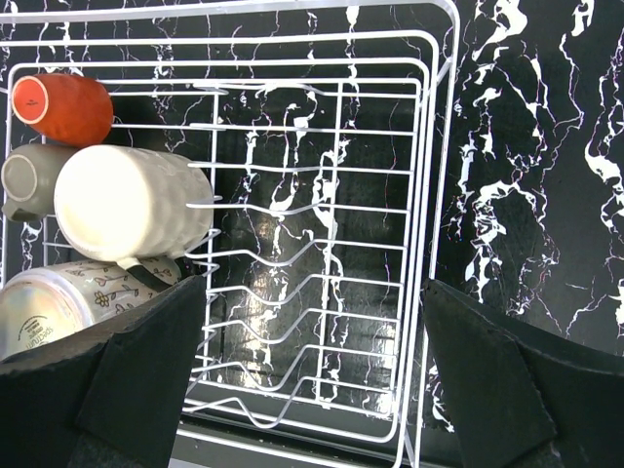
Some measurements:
Q: Taking the point where the gripper's fingers meet when closed as the origin, give the x, y, z location of the cream mug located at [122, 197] in inches along the camera axes, x right, y down, z forward.
A: [-5.1, -1.9, 4.3]
Q: x, y, z in inches of the orange cup relative to the camera (x right, y down, z forward)?
A: [-8.2, -4.3, 12.5]
